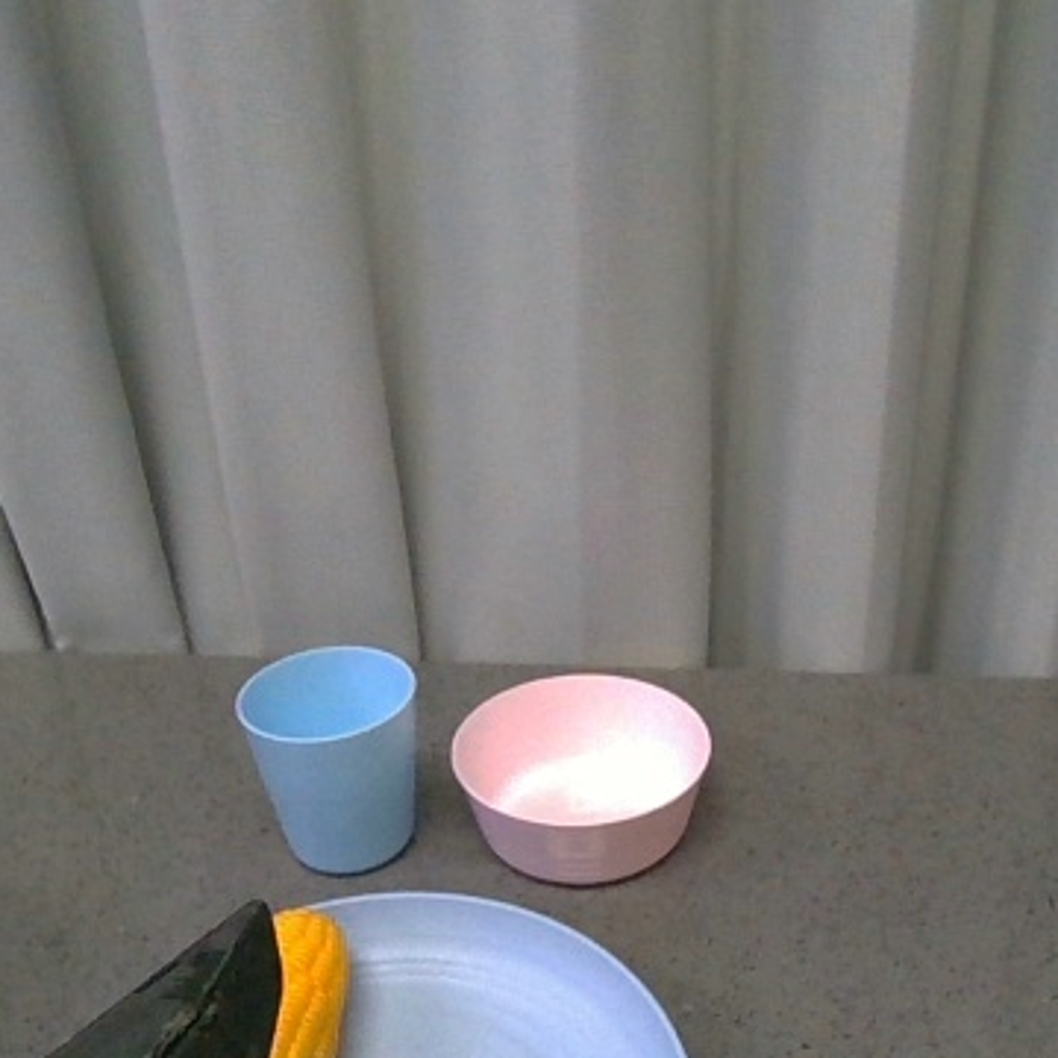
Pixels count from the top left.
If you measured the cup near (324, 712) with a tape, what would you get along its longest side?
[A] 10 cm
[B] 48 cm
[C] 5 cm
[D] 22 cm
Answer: [A] 10 cm
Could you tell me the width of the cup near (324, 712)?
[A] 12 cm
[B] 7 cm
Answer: [B] 7 cm
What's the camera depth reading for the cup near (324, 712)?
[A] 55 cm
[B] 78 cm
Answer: [A] 55 cm
